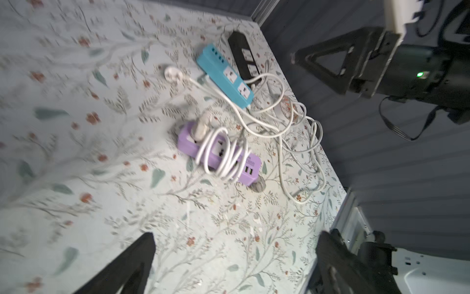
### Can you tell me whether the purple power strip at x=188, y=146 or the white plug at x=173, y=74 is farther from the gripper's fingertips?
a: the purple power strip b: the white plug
b

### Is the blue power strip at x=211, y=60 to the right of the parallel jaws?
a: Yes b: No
b

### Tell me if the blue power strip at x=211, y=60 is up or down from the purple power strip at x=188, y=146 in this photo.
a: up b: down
a

